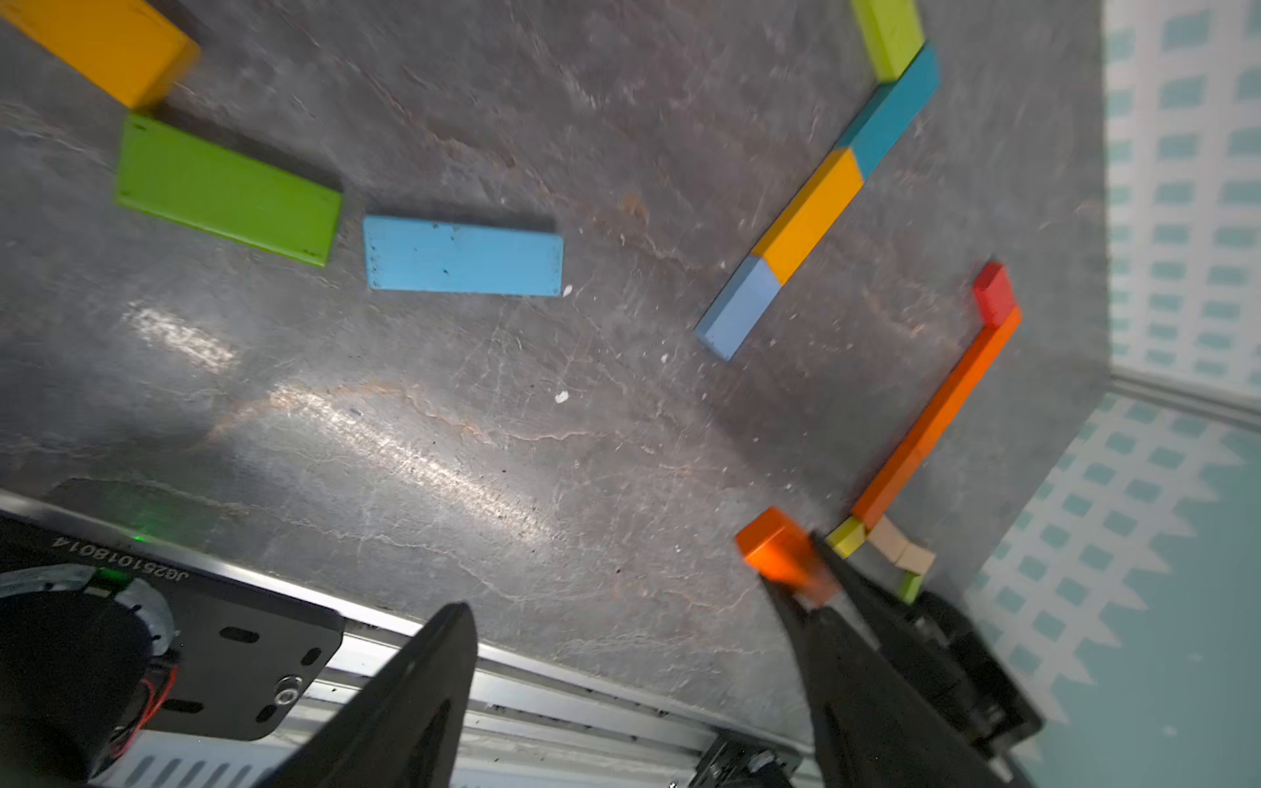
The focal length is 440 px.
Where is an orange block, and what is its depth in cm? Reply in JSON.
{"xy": [777, 548], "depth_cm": 22.8}
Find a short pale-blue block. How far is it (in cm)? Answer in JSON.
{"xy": [422, 255], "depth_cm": 19.6}
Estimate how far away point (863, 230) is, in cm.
34.0
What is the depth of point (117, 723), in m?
0.159
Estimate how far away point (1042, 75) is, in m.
0.384
